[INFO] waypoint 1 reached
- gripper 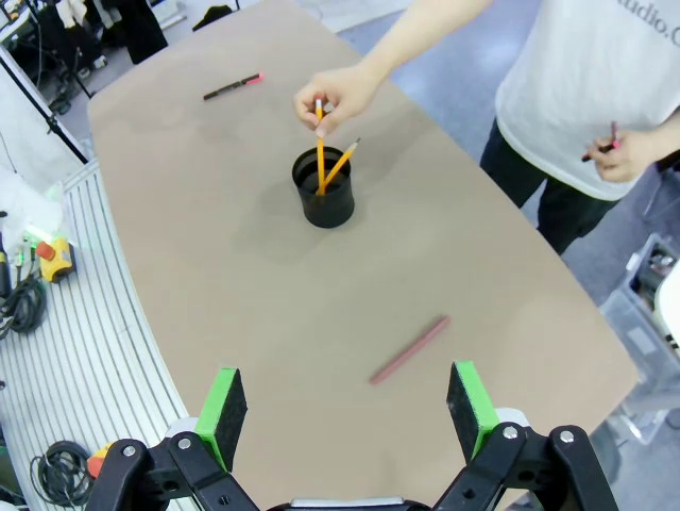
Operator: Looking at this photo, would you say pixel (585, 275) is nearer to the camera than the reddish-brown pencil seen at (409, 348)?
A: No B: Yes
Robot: A
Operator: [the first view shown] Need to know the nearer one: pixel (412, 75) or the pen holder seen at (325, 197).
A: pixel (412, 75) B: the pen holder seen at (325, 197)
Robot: B
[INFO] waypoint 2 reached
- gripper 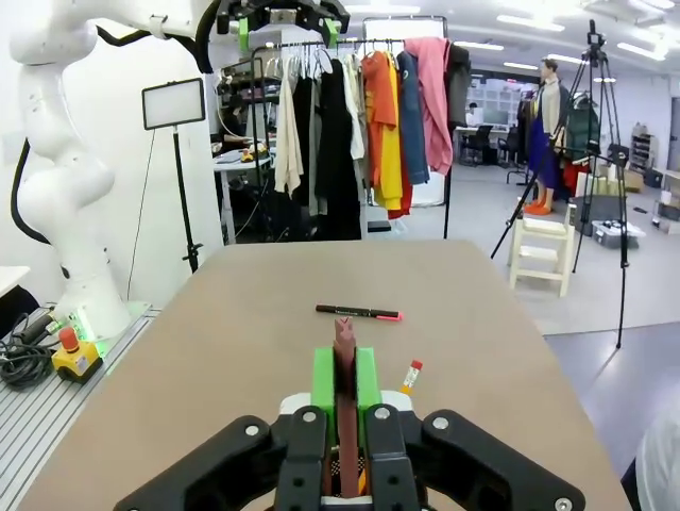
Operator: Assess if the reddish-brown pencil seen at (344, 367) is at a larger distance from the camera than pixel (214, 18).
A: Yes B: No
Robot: B
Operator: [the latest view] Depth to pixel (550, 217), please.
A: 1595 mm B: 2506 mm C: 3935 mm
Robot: C
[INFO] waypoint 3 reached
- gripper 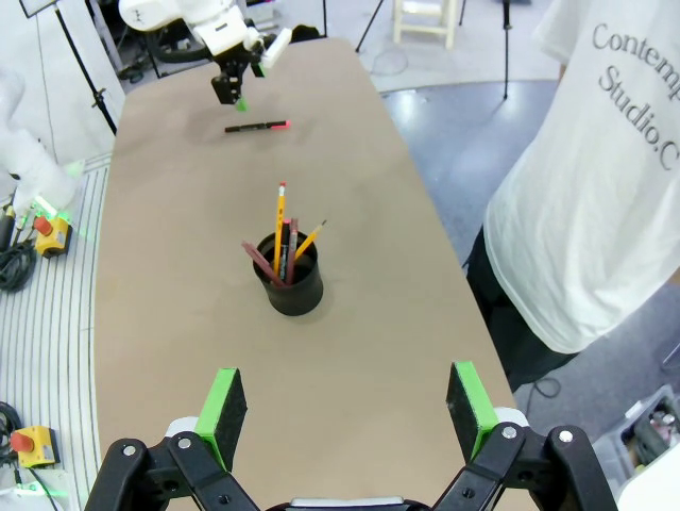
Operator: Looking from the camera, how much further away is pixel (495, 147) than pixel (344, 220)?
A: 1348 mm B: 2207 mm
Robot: A
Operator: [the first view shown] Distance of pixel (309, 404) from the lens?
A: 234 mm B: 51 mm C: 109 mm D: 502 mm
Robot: D
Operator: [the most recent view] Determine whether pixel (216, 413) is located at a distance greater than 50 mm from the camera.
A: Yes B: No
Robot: A
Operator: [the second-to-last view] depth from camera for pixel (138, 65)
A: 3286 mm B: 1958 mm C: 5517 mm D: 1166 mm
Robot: D
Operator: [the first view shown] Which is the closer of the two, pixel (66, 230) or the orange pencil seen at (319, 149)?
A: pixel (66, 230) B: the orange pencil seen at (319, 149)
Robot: B
